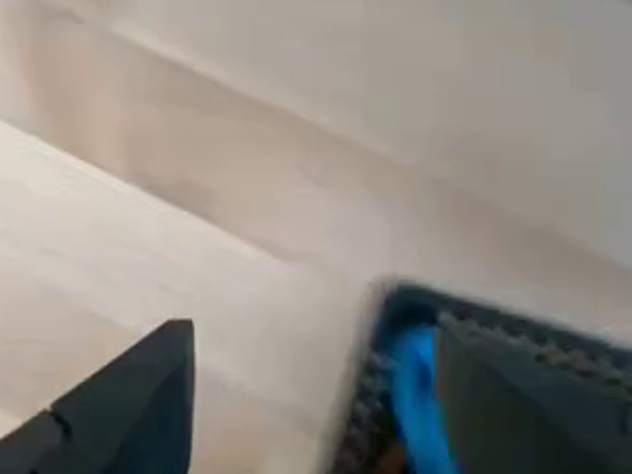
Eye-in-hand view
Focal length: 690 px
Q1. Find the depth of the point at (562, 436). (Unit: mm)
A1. The distance between the lens and the point at (562, 436) is 74 mm.

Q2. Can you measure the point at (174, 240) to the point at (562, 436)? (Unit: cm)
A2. Measured in 3D, the distance from the point at (174, 240) to the point at (562, 436) is 18.6 cm.

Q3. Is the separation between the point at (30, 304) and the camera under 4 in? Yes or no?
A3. No.

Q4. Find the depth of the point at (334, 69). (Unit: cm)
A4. The point at (334, 69) sits 24.8 cm from the camera.

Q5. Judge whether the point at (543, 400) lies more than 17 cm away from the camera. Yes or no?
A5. No.

